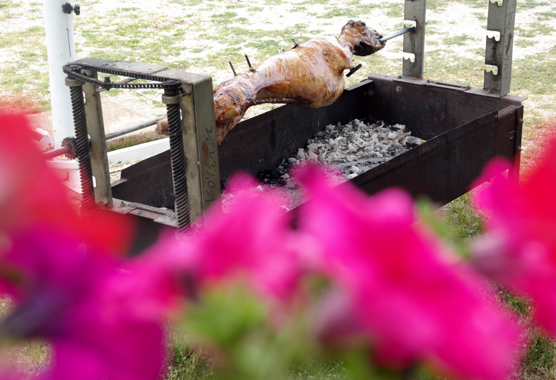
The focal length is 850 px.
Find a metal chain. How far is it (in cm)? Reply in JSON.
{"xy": [80, 77], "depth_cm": 286.3}
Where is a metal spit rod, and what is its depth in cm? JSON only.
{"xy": [400, 33], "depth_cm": 411.1}
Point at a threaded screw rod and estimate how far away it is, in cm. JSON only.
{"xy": [178, 157], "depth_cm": 270.9}
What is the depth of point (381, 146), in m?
4.22
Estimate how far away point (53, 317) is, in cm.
129.2
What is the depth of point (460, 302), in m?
1.28
